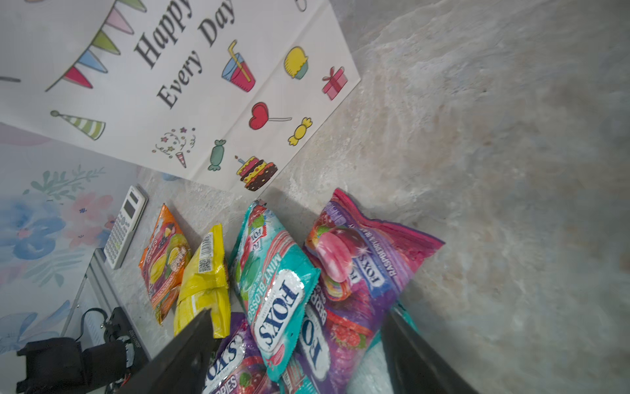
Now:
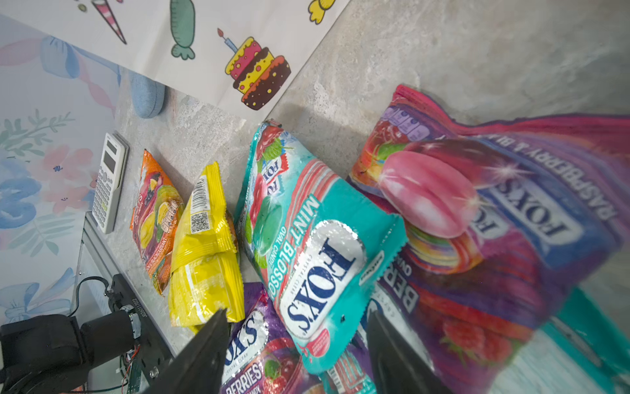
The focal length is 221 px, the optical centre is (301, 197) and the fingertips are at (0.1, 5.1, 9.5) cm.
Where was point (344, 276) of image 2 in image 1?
[293, 304]
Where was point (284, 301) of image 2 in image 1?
[257, 324]
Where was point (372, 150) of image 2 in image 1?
[315, 228]
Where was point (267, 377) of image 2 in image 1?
[240, 385]
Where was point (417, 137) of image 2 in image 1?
[339, 223]
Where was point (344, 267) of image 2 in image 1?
[292, 298]
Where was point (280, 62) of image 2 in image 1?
[270, 165]
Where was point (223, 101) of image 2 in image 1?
[232, 188]
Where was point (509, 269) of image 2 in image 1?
[359, 298]
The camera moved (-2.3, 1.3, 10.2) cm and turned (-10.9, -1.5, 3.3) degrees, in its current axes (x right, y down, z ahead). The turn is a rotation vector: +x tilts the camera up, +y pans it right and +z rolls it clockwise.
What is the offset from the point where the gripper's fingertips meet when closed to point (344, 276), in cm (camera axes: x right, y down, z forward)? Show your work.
In image 1: (293, 304)
Lens distortion: small
Without the rotation = (293, 304) rotated by (10.9, 1.5, -3.3) degrees = (304, 256)
Disparity in x = 304 - 344 = -40 px
Pixels from centre = 304 - 301 = 3 px
Depth = (focal length * move right - pixels from centre * move ahead) / disparity = (221 * (-2.3) - 3 * 10.2) / (-40) = (-508.3 - 30.6) / (-40) = -538.9 / (-40) = 13.5 cm
Right of the camera ~ 2.7 cm
Down from the camera ~ 4.6 cm
Offset = (right, down, depth) - fingertips = (2.7, 4.6, 13.5) - (0.1, 5.1, 9.5) = (2.6, -0.5, 4.0) cm
If I closed now, would that point be between the fingertips? no
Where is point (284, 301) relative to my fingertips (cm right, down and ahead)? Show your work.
In image 1: (257, 324)
Lens distortion: small, but non-square pixels can throw off triangulation
Depth ~ 16.1 cm
Right of the camera ~ -1.2 cm
Down from the camera ~ 7.1 cm
Offset = (right, down, depth) - fingertips = (-1.2, 7.1, 16.1) - (0.1, 5.1, 9.5) = (-1.3, 2.0, 6.6) cm
If I closed now, would that point be between the fingertips? no
